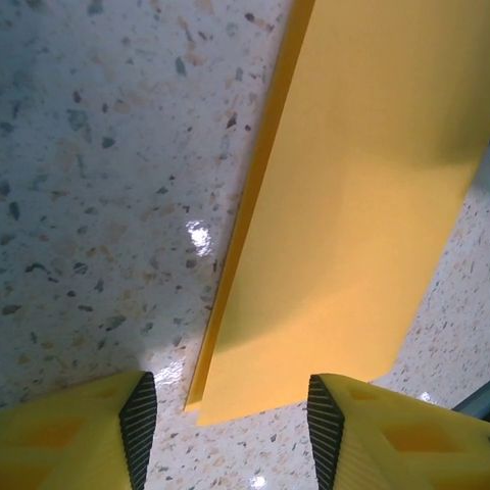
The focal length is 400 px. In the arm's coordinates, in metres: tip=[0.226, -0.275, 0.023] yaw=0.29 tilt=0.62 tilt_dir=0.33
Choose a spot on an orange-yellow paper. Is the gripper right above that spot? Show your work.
Orange-yellow paper: pixel (391, 94)
Spot straight below the gripper: (202, 358)
Offset right in the picture ≈ 0.059 m
Offset up in the picture ≈ 0.062 m
Picture right, in the arm's axes = (cos(yaw), sin(yaw)) = (cos(0.29), sin(0.29)) = (0.958, 0.286)
Picture up, in the arm's axes = (-sin(yaw), cos(yaw)) = (-0.286, 0.958)
Move = offset right · picture right + offset up · picture up = 0.059 · (0.958, 0.286) + 0.062 · (-0.286, 0.958) = (0.039, 0.076) m
Goal = tip + move = (0.226, -0.275) + (0.039, 0.076) = (0.265, -0.199) m
Distance to move = √(0.039² + 0.076²) = 0.085 m
Lined up (within 0.02 m)? 0.085 ≥ 0.02, so no
